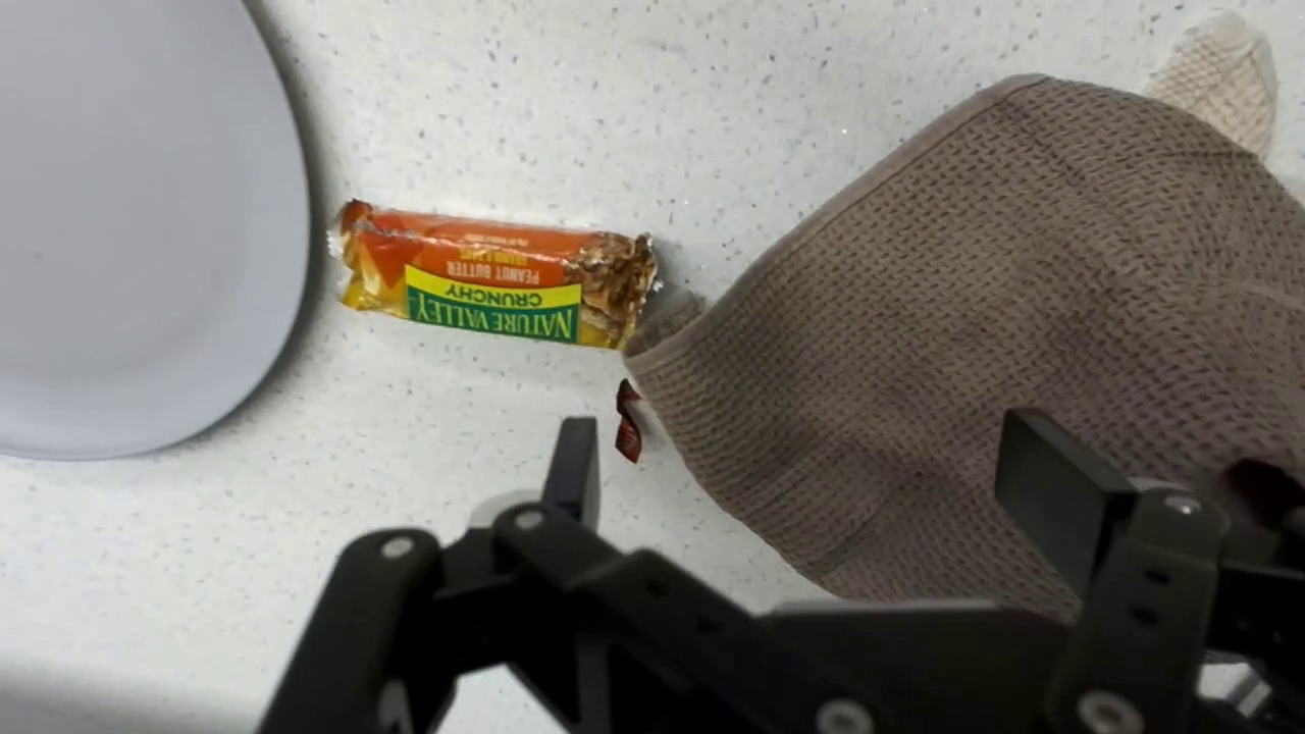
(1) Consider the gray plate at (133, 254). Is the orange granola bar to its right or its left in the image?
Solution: right
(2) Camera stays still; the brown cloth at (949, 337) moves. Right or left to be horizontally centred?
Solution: left
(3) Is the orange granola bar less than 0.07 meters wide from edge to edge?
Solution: yes
